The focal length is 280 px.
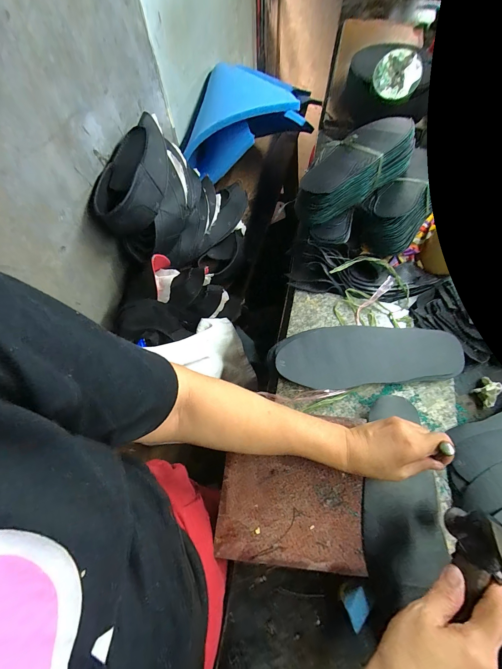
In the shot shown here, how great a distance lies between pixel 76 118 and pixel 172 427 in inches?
25.26

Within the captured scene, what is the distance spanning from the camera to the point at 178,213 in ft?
2.24

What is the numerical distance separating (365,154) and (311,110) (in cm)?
176.8

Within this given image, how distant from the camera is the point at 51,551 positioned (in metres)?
0.15

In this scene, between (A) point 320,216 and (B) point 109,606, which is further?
(A) point 320,216

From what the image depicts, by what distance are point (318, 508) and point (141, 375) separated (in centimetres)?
28.5

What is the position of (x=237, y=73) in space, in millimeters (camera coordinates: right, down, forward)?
(-43, -844, 894)

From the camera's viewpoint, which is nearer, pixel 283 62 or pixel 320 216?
pixel 320 216

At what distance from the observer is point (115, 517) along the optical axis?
18.0 centimetres

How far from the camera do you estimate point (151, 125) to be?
2.136 feet

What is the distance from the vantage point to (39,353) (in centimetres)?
15.3

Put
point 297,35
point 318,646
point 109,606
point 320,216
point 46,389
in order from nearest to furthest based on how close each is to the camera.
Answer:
point 46,389
point 109,606
point 318,646
point 320,216
point 297,35

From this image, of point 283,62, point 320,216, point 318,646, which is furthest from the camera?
point 283,62

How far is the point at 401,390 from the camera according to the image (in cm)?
43.8

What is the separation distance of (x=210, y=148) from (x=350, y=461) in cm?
88.1

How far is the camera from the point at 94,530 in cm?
16.3

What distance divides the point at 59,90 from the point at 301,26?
6.729 ft

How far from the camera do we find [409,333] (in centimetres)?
44.9

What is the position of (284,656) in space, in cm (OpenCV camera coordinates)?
(4.0, 37.6, 32.3)

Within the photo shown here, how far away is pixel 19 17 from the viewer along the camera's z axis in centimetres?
46.0

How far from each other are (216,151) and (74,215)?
1.472 ft

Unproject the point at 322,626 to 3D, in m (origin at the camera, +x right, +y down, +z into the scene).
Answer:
(0.086, 0.353, 0.335)

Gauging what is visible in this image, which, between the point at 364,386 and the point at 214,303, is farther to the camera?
the point at 214,303
